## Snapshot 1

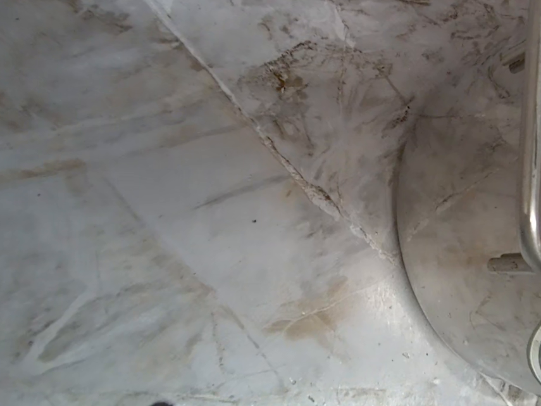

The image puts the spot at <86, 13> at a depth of 265 mm.
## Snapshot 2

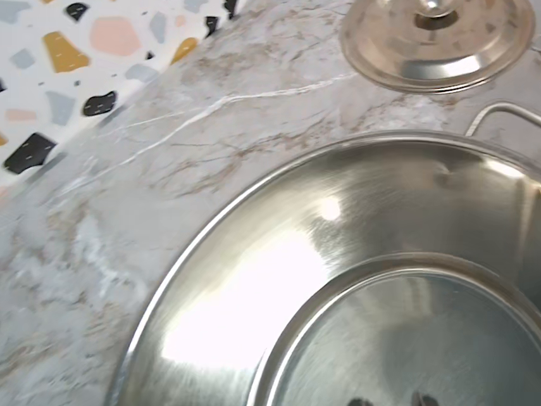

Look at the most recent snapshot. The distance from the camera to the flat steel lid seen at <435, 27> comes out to 509 mm.
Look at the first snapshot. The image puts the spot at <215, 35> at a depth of 276 mm.
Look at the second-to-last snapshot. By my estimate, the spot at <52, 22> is 262 mm from the camera.
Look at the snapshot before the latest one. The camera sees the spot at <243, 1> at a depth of 280 mm.
